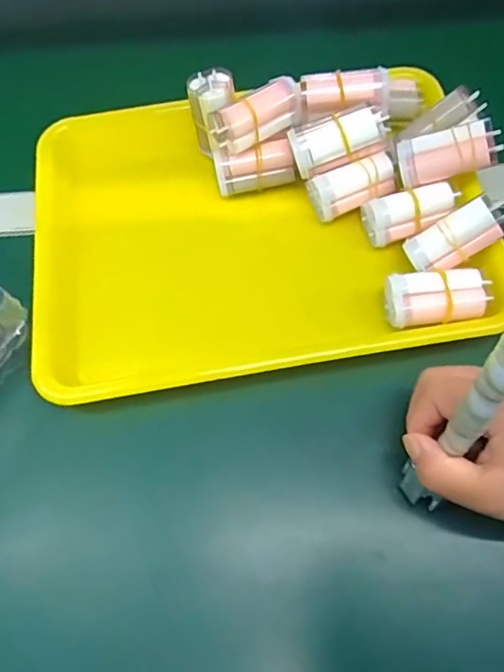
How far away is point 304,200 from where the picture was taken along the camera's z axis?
0.45 metres

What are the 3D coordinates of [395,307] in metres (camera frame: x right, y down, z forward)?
(0.096, -0.019, 0.372)

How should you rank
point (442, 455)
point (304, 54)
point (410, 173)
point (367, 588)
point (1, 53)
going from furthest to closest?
point (1, 53)
point (304, 54)
point (367, 588)
point (410, 173)
point (442, 455)

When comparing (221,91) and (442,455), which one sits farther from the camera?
(221,91)

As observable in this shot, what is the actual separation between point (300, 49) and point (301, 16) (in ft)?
0.27

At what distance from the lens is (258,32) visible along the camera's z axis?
4.757 feet

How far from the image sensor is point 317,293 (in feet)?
1.48

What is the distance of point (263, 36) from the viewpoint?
56.53 inches

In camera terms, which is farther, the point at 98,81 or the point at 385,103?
the point at 98,81

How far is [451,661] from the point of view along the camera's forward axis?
411 millimetres

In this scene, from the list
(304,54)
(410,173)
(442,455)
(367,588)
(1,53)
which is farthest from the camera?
(1,53)

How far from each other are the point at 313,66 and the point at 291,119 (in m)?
1.09

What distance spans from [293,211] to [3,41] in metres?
1.49

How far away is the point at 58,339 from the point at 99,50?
149.3 cm

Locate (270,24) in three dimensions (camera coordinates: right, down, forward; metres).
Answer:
(0.047, -0.786, 1.399)

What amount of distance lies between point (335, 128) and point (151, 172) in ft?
0.56

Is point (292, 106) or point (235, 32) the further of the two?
point (235, 32)

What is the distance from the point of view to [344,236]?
43.7 cm

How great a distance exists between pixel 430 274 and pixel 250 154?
0.543ft

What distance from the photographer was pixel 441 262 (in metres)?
0.39

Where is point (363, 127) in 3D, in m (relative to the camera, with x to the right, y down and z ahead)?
(0.080, -0.150, 0.398)

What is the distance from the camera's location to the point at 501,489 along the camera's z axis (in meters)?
0.29

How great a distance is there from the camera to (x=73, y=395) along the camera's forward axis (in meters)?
0.38
